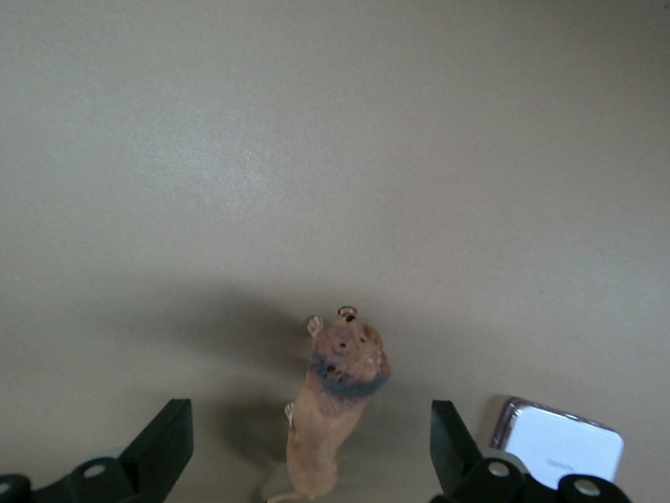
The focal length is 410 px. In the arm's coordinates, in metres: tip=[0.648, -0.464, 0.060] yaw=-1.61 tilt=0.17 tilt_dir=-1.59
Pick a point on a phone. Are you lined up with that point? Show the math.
Phone: at (557, 444)
Where the gripper would land: (308, 391)
Error right in the image ≈ 0.163 m
Error up in the image ≈ -0.071 m
Image right, in the arm's axes = (cos(yaw), sin(yaw)) = (cos(-1.61), sin(-1.61)) = (-0.039, -0.999)
Image up, in the arm's axes = (-sin(yaw), cos(yaw)) = (0.999, -0.039)
Move = error right × image right + error up × image up = 0.163 × (-0.039, -0.999) + (-0.071) × (0.999, -0.039) = (-0.077, -0.160) m
Goal = tip + move = (0.648, -0.464) + (-0.077, -0.160) = (0.571, -0.624) m
Distance to move = √((-0.077)² + (-0.160)²) = 0.178 m
Lined up (within 0.02 m)? 0.178 ≥ 0.02, so no
